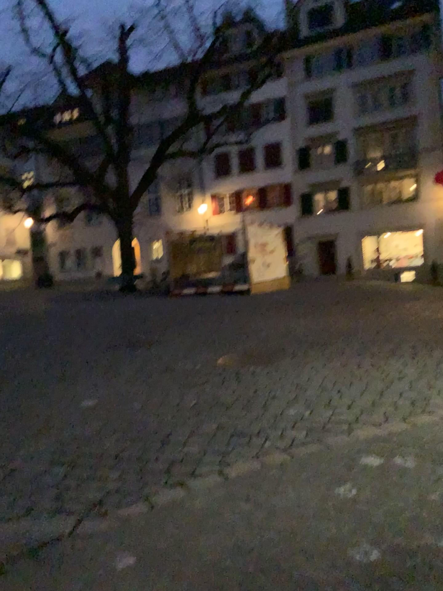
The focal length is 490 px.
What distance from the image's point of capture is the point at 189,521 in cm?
211

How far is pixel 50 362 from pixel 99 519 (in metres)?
2.93

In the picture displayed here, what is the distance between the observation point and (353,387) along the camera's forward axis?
3.92m

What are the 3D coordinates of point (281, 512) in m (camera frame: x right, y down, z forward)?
(0.26, 0.96, 2.11)

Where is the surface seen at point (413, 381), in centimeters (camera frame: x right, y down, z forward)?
(149, 71, 380)

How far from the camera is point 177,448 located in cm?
301

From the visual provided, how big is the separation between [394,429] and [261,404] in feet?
3.46

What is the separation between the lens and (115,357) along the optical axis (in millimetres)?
4984

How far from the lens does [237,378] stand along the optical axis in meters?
4.34

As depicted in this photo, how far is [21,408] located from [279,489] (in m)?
2.38

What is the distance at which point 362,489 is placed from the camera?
87.8 inches

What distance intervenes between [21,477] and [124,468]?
58 cm

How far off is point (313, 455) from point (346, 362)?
196cm

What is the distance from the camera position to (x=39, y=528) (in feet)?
7.36

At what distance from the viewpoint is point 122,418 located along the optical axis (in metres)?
3.55

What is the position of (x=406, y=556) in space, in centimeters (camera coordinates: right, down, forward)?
(65, 93, 172)

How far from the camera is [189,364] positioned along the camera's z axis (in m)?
4.69

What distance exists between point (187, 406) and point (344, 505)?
1.78m
